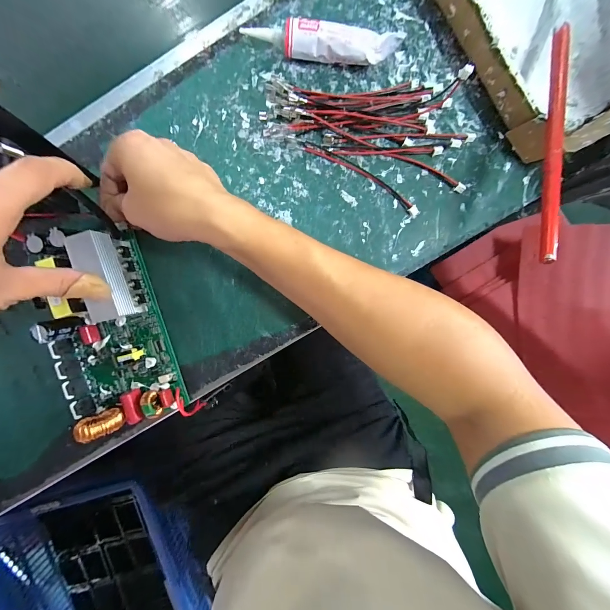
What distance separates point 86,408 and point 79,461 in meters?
0.07

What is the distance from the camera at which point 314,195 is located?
266mm

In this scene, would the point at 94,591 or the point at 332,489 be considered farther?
the point at 94,591

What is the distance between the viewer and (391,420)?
0.43 meters

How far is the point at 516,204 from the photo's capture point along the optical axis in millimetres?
265

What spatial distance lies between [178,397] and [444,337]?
243 millimetres

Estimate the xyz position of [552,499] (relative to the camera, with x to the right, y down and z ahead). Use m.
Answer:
(0.127, 0.100, 0.146)

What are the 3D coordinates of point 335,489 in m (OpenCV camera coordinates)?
(0.037, 0.228, 0.351)

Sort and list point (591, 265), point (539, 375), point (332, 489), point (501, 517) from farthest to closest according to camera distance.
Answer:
point (539, 375), point (591, 265), point (332, 489), point (501, 517)

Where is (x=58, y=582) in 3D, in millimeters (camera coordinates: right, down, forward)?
(-726, 818, 836)

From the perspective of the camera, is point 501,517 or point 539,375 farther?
point 539,375

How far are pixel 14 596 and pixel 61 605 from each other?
12.8 cm

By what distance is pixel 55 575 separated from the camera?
0.84m

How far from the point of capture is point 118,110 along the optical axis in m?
0.27

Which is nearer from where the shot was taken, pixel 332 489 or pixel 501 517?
pixel 501 517

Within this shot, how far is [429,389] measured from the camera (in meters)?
0.21

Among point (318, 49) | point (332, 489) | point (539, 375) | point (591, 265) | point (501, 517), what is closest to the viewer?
point (501, 517)

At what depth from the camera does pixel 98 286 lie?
0.21 metres

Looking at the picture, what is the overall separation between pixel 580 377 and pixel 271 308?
0.92 meters

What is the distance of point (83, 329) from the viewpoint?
0.869 ft

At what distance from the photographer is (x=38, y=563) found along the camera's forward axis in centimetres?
81.5

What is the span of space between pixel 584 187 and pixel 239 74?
0.41 metres

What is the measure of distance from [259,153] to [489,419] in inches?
11.00
